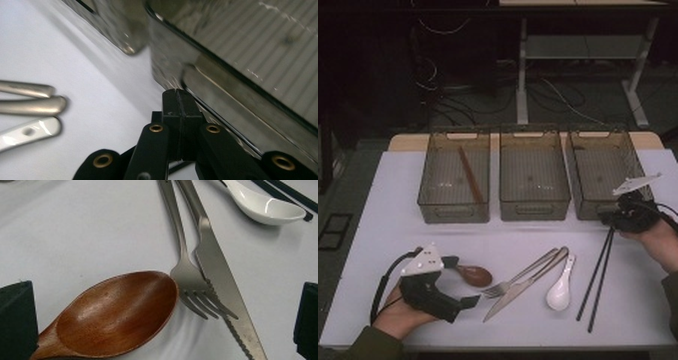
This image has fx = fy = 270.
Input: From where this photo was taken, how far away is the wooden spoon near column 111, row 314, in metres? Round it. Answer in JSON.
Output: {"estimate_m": 0.14}
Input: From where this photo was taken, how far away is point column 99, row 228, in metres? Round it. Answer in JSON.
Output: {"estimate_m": 0.19}
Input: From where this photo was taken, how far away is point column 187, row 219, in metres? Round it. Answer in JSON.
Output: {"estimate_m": 0.22}
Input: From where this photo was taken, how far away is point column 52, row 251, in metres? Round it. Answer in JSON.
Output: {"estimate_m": 0.17}
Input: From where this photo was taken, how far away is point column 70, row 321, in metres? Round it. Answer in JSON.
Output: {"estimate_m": 0.13}
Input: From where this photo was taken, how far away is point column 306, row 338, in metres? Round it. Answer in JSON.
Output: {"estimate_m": 0.09}
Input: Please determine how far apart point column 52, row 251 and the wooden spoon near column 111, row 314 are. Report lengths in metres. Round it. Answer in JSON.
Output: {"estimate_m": 0.06}
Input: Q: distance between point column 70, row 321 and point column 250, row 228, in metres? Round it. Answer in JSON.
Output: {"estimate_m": 0.17}
